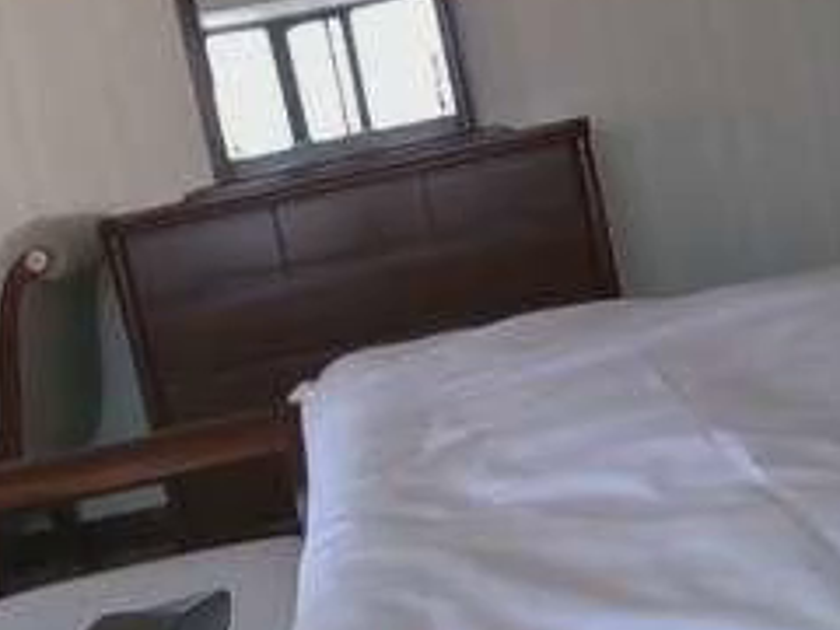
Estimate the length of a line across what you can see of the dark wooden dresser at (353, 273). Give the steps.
Physical span ≈ 112.9 cm
Opposite edges: (128, 322), (604, 220)
Apparent span = √((604 − 128)² + (322 − 220)²) = 487 px
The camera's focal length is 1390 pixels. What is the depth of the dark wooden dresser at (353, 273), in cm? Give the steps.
Distance = focal length × physical span ÷ apparent span = 1390 × 112.9 ÷ 487 = 322.2 cm
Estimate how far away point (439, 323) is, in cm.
323.4
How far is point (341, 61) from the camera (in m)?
3.61
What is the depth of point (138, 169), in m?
3.64
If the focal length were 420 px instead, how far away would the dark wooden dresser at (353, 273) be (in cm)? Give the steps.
Distance = focal length × physical span ÷ apparent span = 420 × 112.9 ÷ 487 = 97.4 cm
